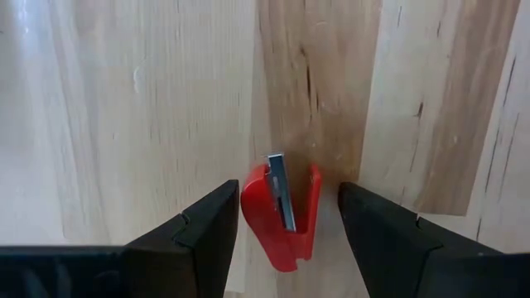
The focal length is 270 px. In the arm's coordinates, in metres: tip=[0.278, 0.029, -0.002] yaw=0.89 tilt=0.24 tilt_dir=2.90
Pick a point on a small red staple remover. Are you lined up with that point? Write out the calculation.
Small red staple remover: at (282, 227)
Going straight down, the gripper lands at: (291, 198)
Error right in the picture: about -0.003 m
Error up in the picture: about -0.005 m
Picture right, in the arm's axes = (cos(yaw), sin(yaw)) = (cos(0.89), sin(0.89)) = (0.629, 0.777)
Picture up, in the arm's axes = (-sin(yaw), cos(yaw)) = (-0.777, 0.629)
Move = error right * picture right + error up * picture up = -0.003 * (0.629, 0.777) + (-0.005) * (-0.777, 0.629) = (0.002, -0.005) m
Goal = tip + move = (0.278, 0.029) + (0.002, -0.005) = (0.280, 0.024) m
Length of the move = sqrt(0.002^2 + (-0.005)^2) = 0.005 m
Lined up (within 0.02 m)? 0.005 < 0.02, so yes
